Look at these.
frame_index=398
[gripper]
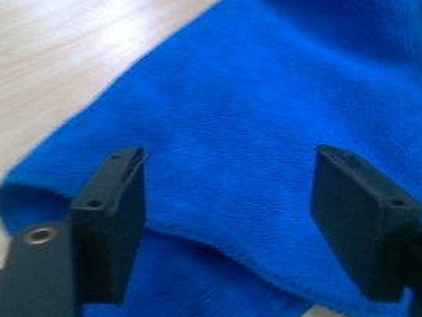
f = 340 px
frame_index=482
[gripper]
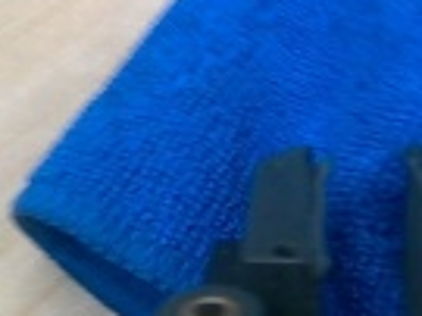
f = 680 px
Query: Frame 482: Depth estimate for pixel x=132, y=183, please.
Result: 10.7 cm
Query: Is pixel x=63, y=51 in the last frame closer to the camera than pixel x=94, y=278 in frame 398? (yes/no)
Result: no
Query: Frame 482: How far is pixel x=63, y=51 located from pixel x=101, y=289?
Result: 6.8 cm
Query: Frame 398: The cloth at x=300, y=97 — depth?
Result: 18.0 cm
